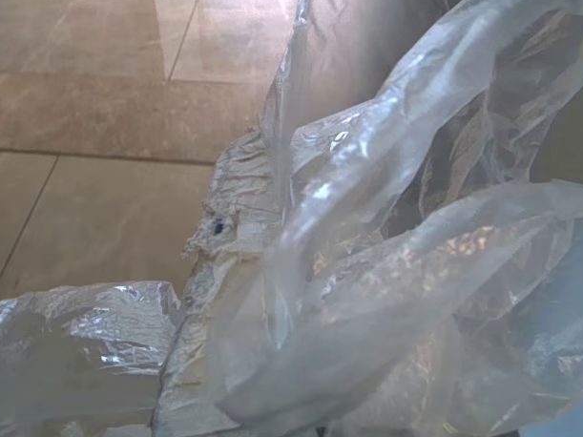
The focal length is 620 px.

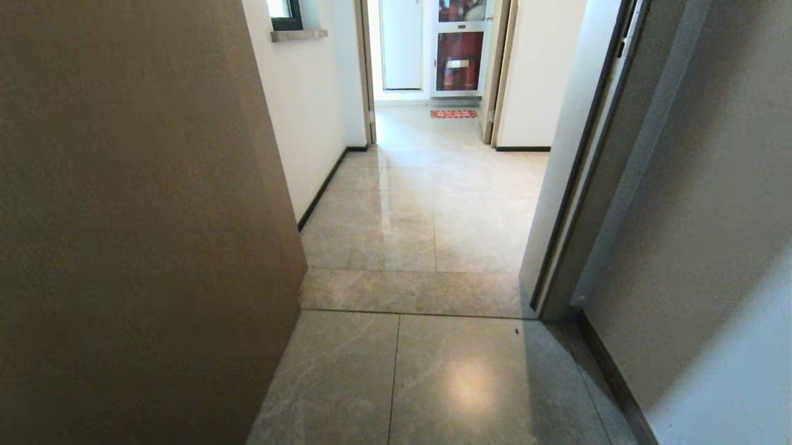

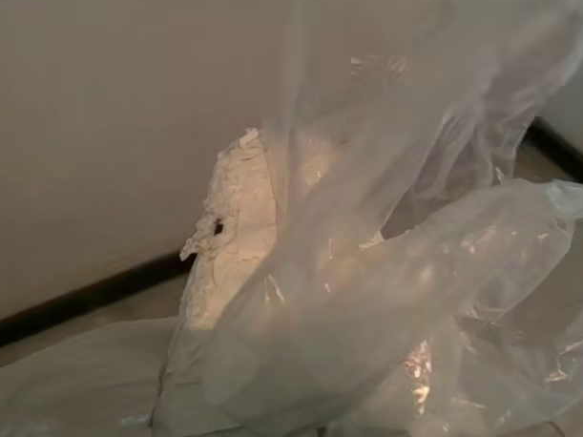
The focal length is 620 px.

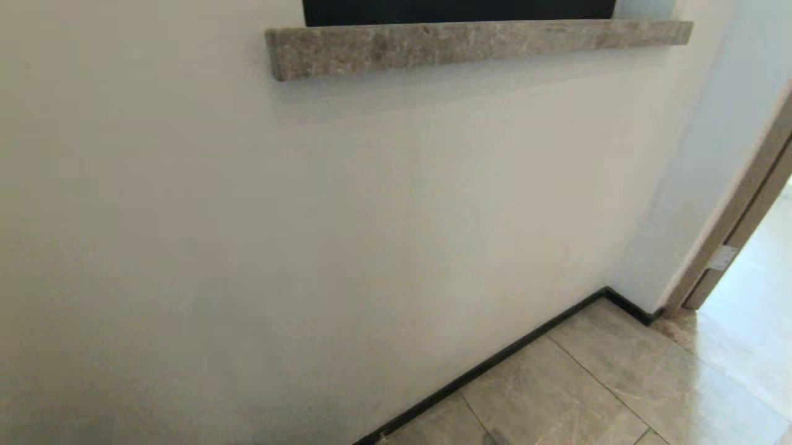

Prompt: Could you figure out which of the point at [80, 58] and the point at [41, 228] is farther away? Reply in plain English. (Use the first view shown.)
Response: The more distant is the point at [80, 58].

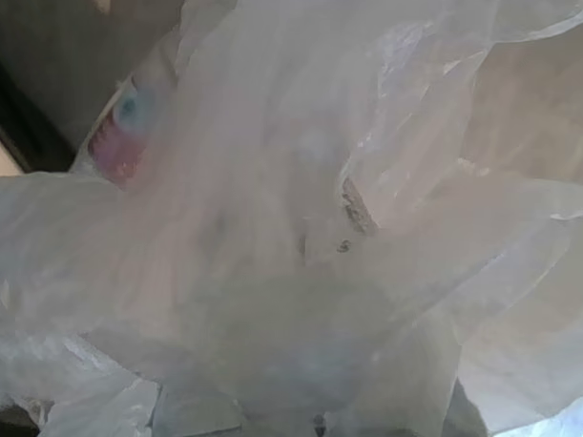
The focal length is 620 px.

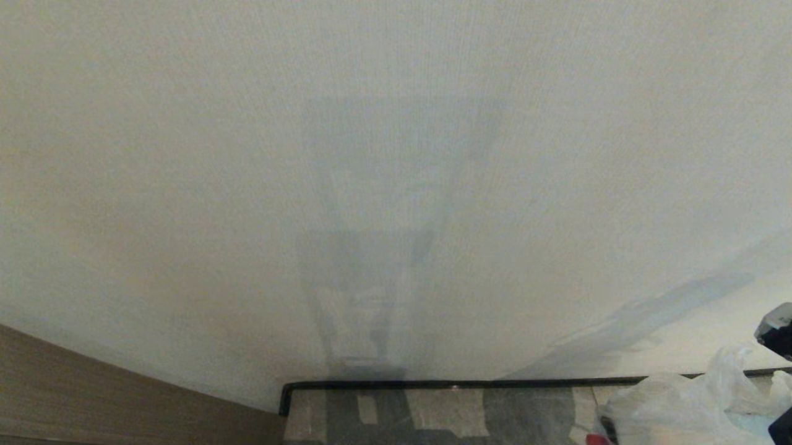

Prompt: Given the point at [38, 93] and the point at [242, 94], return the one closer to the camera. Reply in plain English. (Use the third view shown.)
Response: The nearer one is the point at [38, 93].

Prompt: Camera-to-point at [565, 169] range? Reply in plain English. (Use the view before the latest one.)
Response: It's roughly 2.4 ft from the lens.

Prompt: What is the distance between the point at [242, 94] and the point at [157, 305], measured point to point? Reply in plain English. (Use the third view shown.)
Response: Close to 1.1 ft.

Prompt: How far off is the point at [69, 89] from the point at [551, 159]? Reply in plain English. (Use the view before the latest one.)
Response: About 1.8 ft.

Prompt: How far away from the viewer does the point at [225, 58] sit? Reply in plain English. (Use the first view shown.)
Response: That's 4.3 ft.

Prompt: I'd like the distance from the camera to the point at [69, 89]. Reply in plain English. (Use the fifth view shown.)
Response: The point at [69, 89] sits about 2.1 ft away.

